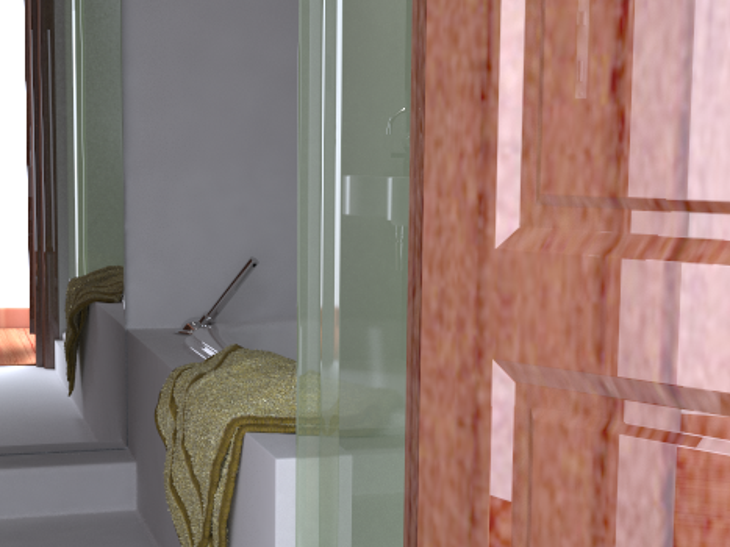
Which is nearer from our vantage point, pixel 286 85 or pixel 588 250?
pixel 588 250

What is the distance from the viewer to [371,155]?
72.1 inches

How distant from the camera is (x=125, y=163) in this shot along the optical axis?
3.78 m

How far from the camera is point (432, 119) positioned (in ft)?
3.79

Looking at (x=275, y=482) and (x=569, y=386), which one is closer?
(x=569, y=386)

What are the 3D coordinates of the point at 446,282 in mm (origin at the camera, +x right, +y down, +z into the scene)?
(67, 7, 1151)

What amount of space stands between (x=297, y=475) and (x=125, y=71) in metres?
1.92

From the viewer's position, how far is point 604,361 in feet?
3.37

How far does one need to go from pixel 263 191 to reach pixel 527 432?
9.30ft

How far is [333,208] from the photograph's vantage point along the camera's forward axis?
2013 millimetres

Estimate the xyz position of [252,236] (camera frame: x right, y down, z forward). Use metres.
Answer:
(-0.30, -0.10, 3.88)

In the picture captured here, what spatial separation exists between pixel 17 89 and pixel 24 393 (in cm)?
78

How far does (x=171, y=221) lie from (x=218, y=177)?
0.17 metres

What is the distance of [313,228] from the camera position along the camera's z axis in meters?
2.08

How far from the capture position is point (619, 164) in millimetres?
1016

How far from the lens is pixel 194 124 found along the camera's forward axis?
3.82 meters

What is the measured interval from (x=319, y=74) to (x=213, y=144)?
1803 mm

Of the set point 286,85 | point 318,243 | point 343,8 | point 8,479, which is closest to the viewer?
point 343,8

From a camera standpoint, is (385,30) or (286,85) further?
(286,85)

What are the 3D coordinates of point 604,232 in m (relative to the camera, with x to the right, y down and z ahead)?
(0.18, -0.03, 1.04)

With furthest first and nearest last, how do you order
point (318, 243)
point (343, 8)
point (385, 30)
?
point (318, 243) → point (343, 8) → point (385, 30)

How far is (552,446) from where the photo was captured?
1.07m

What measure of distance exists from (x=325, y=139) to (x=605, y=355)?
3.55ft
